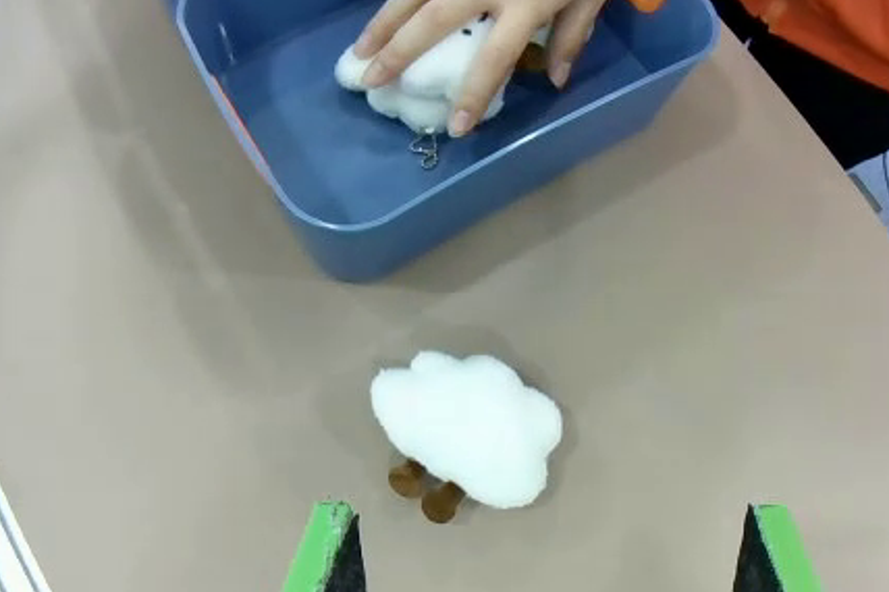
> Judging by the image, how wide do you think the plush toy seen at (476, 435) is, in cm? No need to be exact.
The plush toy seen at (476, 435): about 9 centimeters.
> What is the distance between the camera and the plush toy seen at (476, 435), in cm? No need to be exact.
About 38 centimeters from the camera.
